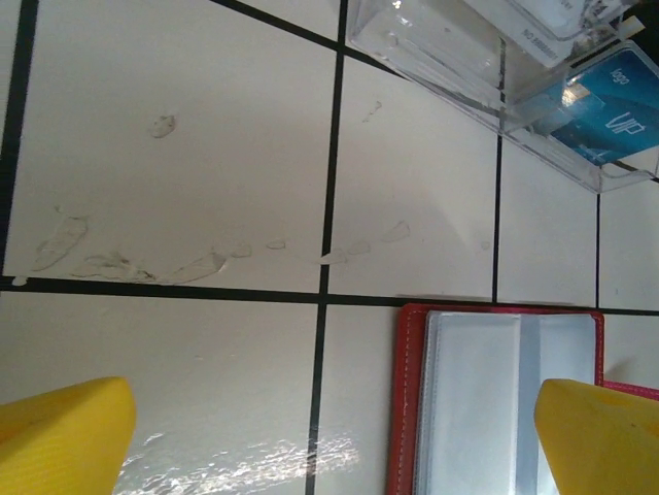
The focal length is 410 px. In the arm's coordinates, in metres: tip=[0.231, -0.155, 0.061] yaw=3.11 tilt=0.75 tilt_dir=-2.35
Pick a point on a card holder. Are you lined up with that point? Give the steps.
Card holder: at (494, 402)
Going straight down, the gripper lands at: (249, 358)
Gap right in the image ≈ 0.112 m
Gap up in the image ≈ -0.029 m
Image right, in the arm's axes = (cos(yaw), sin(yaw)) = (cos(3.11), sin(3.11)) = (-1.000, 0.032)
Image up, in the arm's axes = (-sin(yaw), cos(yaw)) = (-0.032, -1.000)
Move = gap right × image right + gap up × image up = 0.112 × (-1.000, 0.032) + (-0.029) × (-0.032, -1.000) = (-0.111, 0.033) m
Goal = tip + move = (0.231, -0.155) + (-0.111, 0.033) = (0.120, -0.122) m
Distance to move = √((-0.111)² + 0.033²) = 0.116 m
Lined up (within 0.02 m)? 0.116 ≥ 0.02, so no
